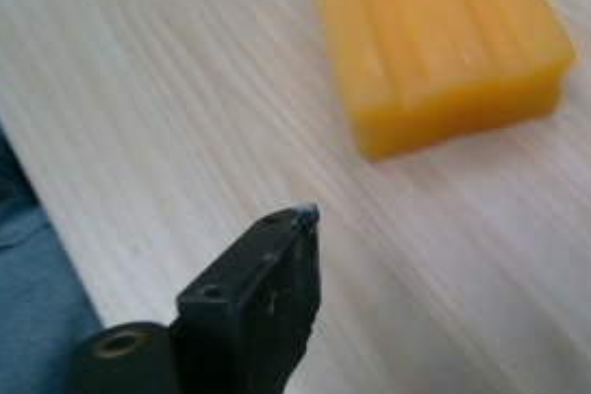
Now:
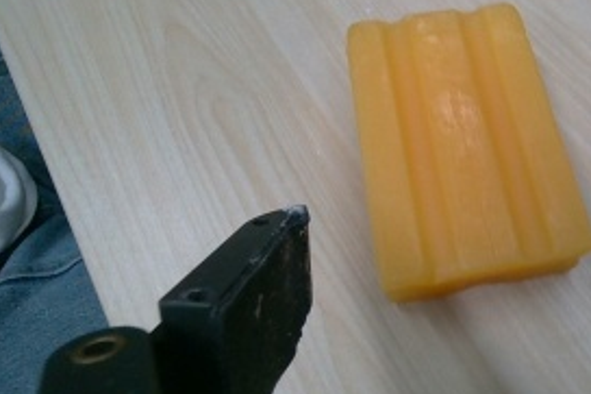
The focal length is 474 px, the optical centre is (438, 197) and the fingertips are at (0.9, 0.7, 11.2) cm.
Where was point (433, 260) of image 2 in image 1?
[399, 81]
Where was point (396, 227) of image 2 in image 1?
[355, 56]
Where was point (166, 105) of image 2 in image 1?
[108, 14]
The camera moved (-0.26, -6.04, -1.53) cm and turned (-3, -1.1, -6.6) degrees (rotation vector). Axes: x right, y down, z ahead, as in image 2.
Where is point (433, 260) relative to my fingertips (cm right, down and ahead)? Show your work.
Same point in image 1: (399, 81)
Lens distortion: small
Without the rotation = (399, 81) rotated by (3, 1.1, 6.6) degrees = (423, 51)
Shift in y = 51 - 260 = -209 px
Pixels from centre = 51 - 197 = -146 px
Depth = (focal length * move down - pixels from centre * move ahead) / shift = (474 * (-6.04) - (-146) * (-1.53)) / (-209) = (-2862.96 - 223.38) / (-209) = -3086.34 / (-209) = 14.8 cm
Right of the camera = (x - centre x) * depth / focal length = (433 - 438) * 14.8 / 474 = -0.2 cm
Down from the camera = (y - centre y) * depth / focal length = (260 - 197) * 14.8 / 474 = 2.0 cm
Offset = (right, down, depth) - fingertips = (-0.2, 2.0, 14.8) - (0.9, 0.7, 11.2) = (-1.1, 1.3, 3.6) cm
Between the fingers? no
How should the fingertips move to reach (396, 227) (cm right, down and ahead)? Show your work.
Same point in image 1: (355, 56)
Lens distortion: small
Without the rotation = (355, 56) rotated by (3, 1.1, 6.6) degrees = (381, 21)
Shift in y = 21 - 227 = -206 px
Pixels from centre = 21 - 197 = -176 px
Depth = (focal length * move down - pixels from centre * move ahead) / shift = (474 * (-6.04) - (-176) * (-1.53)) / (-206) = (-2862.96 - 269.28) / (-206) = -3132.24 / (-206) = 15.2 cm
Right of the camera = (x - centre x) * depth / focal length = (396 - 438) * 15.2 / 474 = -1.3 cm
Down from the camera = (y - centre y) * depth / focal length = (227 - 197) * 15.2 / 474 = 1.0 cm
Offset = (right, down, depth) - fingertips = (-1.3, 1.0, 15.2) - (0.9, 0.7, 11.2) = (-2.2, 0.3, 4.0) cm
Between the fingers? no
